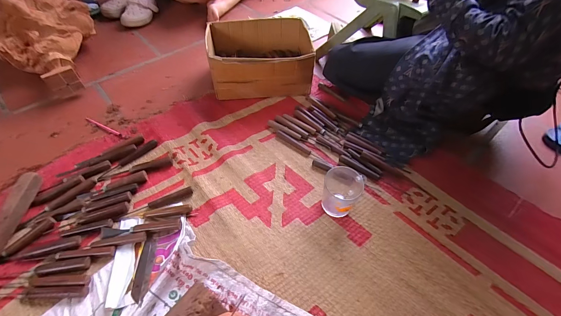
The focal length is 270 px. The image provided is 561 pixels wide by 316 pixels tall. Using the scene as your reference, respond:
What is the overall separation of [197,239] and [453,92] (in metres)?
0.73

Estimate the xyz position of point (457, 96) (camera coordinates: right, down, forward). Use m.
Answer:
(0.454, -0.158, 0.698)

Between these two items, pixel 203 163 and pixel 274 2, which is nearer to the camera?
pixel 203 163

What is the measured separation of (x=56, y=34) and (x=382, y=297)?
1.25m

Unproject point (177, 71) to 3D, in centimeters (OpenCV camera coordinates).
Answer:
(-38.1, -32.0, 99.9)

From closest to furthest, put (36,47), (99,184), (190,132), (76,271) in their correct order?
1. (76,271)
2. (99,184)
3. (190,132)
4. (36,47)

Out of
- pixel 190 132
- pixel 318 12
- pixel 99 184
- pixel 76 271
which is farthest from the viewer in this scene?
pixel 318 12

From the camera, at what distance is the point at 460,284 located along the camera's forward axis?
571mm

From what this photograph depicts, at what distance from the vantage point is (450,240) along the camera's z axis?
630mm

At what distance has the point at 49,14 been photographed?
961 millimetres

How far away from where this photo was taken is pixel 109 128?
81.5 cm

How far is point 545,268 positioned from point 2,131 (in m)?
1.44

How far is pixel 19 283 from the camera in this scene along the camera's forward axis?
550 mm

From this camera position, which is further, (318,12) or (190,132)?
(318,12)

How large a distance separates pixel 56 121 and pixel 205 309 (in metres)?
0.76

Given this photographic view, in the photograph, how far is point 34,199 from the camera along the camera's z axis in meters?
0.65

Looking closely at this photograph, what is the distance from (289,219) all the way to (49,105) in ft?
2.78

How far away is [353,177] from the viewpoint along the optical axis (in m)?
0.63

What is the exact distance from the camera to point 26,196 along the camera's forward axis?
25.42 inches

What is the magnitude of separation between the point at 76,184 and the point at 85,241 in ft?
0.53

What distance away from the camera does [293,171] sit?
73.9 cm

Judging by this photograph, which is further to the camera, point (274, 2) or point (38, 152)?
point (274, 2)

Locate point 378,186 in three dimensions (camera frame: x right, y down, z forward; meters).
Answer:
(0.257, 0.074, 0.709)
